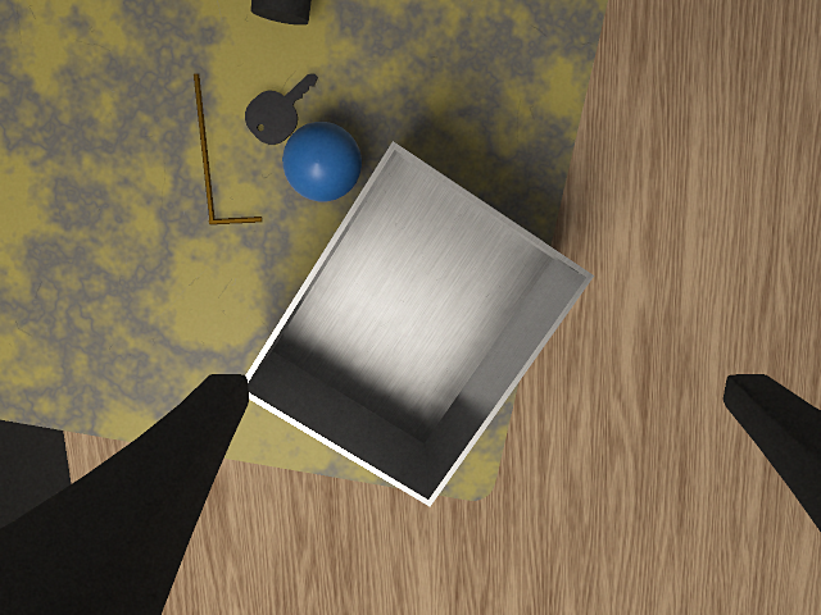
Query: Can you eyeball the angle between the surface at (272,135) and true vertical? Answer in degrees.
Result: roughly 90 deg
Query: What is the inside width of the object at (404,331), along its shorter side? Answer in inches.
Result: roughly 4 inches
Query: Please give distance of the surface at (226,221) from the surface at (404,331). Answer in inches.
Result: roughly 5 inches
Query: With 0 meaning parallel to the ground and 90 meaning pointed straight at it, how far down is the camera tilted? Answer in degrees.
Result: roughly 79 deg
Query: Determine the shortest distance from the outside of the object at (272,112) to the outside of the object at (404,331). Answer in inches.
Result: roughly 2 inches
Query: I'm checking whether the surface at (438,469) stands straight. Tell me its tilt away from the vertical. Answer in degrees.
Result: roughly 0 deg
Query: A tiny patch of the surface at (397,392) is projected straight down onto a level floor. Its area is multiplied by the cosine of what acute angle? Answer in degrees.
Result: roughly 0 deg
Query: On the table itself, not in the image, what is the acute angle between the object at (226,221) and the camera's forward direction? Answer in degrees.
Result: roughly 0 deg
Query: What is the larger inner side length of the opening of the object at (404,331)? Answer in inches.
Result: roughly 5 inches
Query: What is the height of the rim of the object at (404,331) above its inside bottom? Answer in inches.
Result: roughly 3 inches
